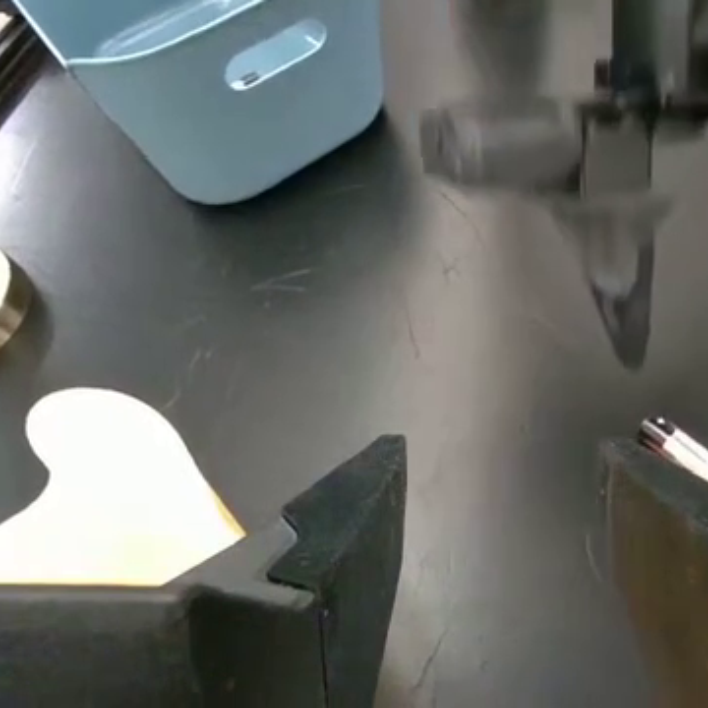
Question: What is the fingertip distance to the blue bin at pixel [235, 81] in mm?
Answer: About 345 millimeters.

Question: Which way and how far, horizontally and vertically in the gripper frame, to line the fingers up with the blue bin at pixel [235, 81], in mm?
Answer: Left 134 millimeters and up 83 millimeters.

